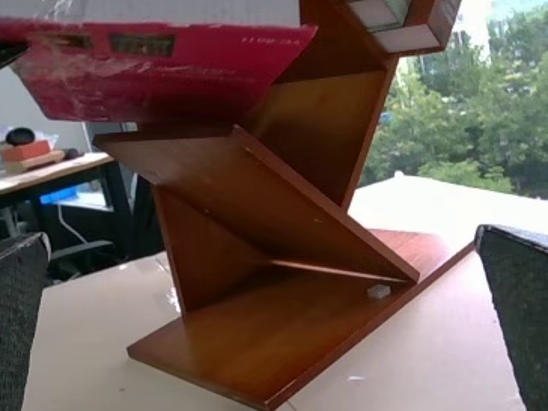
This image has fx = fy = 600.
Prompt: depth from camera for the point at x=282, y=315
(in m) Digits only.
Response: 0.495

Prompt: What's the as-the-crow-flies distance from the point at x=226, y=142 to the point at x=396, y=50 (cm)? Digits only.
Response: 16.4

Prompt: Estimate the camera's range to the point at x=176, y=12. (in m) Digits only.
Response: 0.266

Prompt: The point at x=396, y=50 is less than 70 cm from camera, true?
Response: Yes

